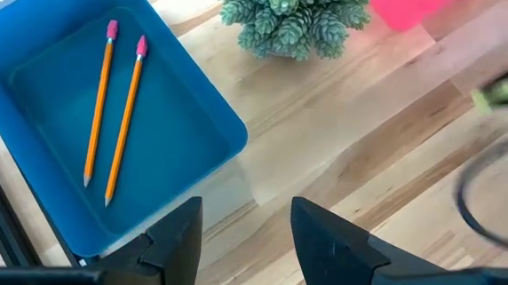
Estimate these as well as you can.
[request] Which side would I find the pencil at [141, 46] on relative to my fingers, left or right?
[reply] left
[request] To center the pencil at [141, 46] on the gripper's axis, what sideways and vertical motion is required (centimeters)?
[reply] 10.9cm left and 6.7cm up
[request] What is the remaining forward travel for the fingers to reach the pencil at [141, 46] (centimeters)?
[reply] 26.3cm
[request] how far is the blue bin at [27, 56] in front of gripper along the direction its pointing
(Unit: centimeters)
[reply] 25.8cm
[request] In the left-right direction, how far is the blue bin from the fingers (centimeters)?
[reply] 24.4cm left
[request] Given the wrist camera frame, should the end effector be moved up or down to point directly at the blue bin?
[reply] up
